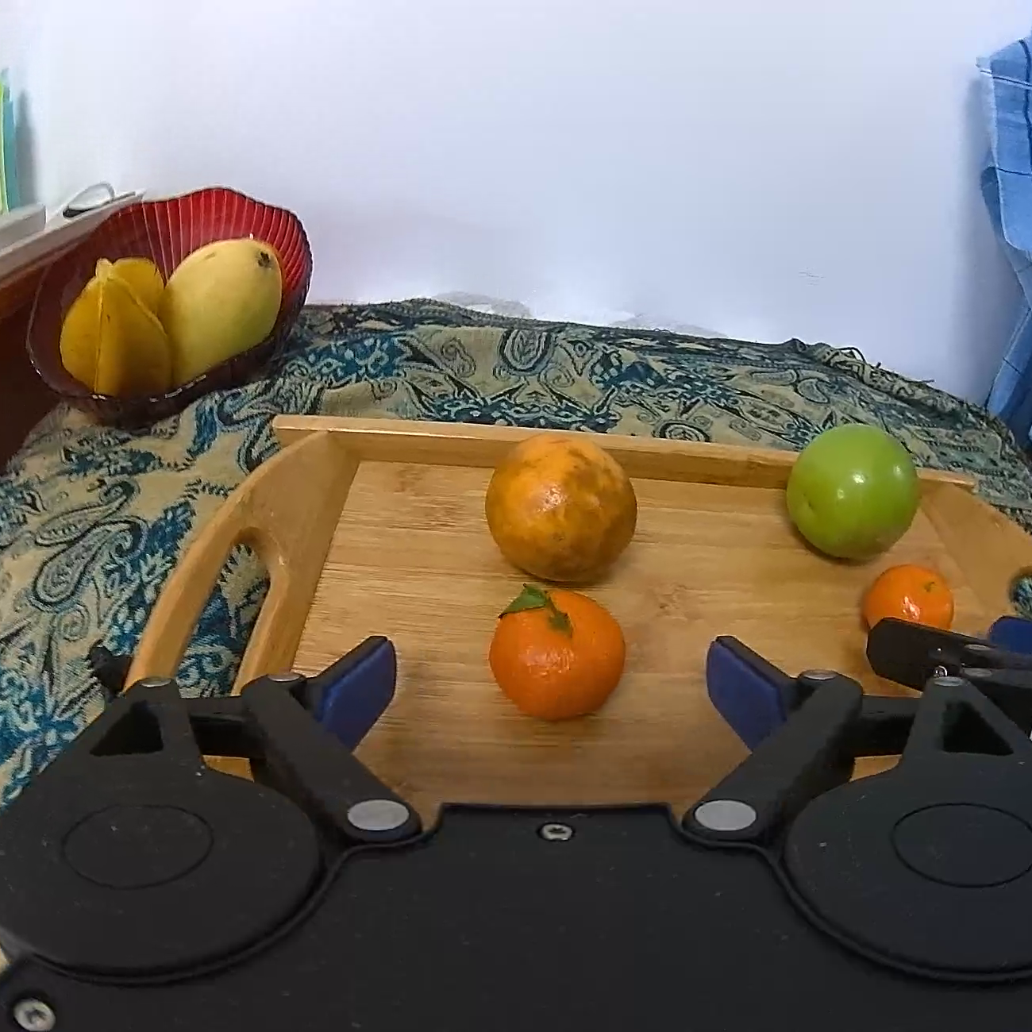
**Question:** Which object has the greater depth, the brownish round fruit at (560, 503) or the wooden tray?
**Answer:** the wooden tray

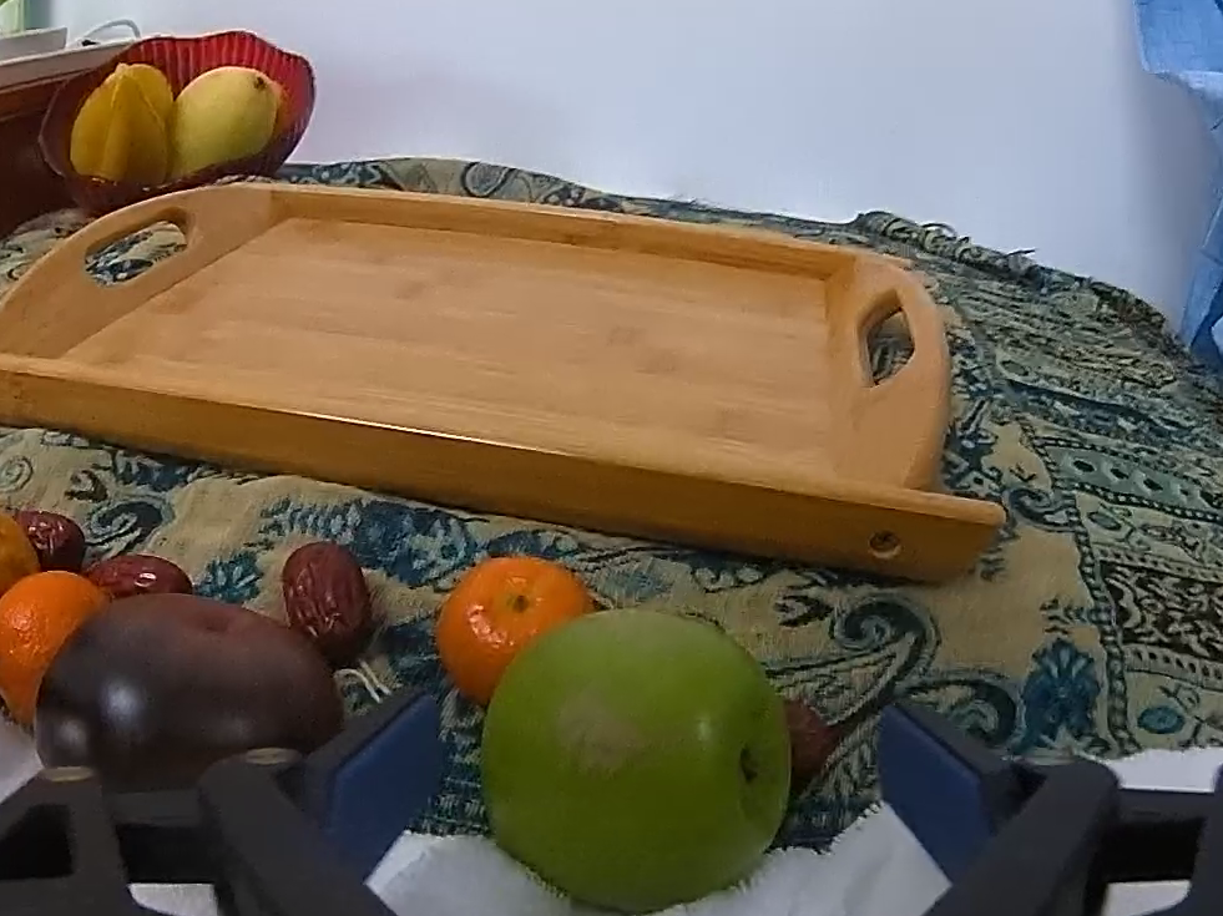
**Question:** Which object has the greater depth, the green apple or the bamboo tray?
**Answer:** the bamboo tray

